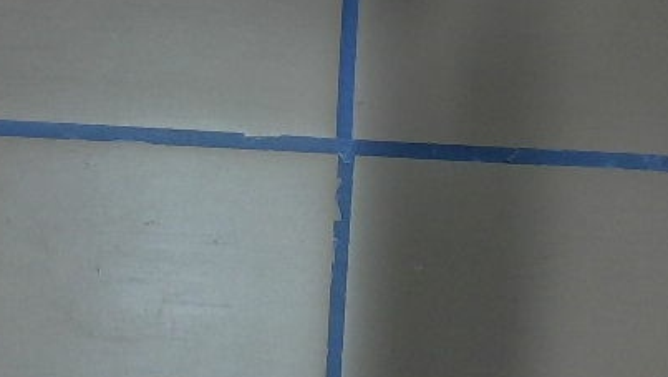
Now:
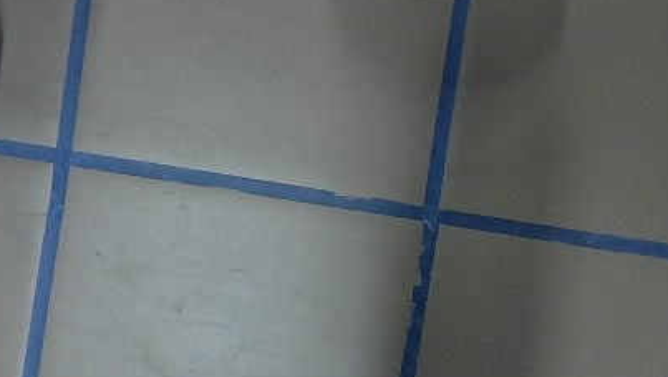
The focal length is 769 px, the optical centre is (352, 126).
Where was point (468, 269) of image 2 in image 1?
[389, 199]
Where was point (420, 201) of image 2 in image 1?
[332, 134]
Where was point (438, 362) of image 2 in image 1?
[368, 296]
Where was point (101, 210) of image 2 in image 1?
[6, 175]
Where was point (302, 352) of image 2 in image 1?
[228, 300]
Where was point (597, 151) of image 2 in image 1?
[511, 64]
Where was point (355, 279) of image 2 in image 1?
[274, 221]
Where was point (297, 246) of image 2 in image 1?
[211, 193]
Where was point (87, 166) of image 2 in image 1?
out of view
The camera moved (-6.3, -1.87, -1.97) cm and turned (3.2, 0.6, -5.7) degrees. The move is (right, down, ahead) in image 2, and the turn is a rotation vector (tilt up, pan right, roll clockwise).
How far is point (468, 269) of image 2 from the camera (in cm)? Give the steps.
Same point in image 1: (389, 199)
Lens distortion: small
With the camera's turn undone = (389, 199) rotated by (-3.2, -0.6, 5.7) degrees = (372, 245)
Parallax in x = 372 - 468 = -96 px
Pixels from centre = 372 - 352 = 20 px
Depth = (focal length × move right - pixels from centre × move ahead) / parallax = (769 × (-6.3) - 20 × (-1.97)) / (-96) = (-4844.7 - (-39.4)) / (-96) = -4805.3 / (-96) = 50.1 cm
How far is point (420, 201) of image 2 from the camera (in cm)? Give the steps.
Same point in image 1: (332, 134)
Lens distortion: small
With the camera's turn undone = (332, 134) rotated by (-3.2, -0.6, 5.7) degrees = (321, 175)
Parallax in x = 321 - 420 = -99 px
Pixels from centre = 321 - 352 = -31 px
Depth = (focal length × move right - pixels from centre × move ahead) / parallax = (769 × (-6.3) - (-31) × (-1.97)) / (-99) = (-4844.7 - 61.07) / (-99) = -4905.77 / (-99) = 49.6 cm
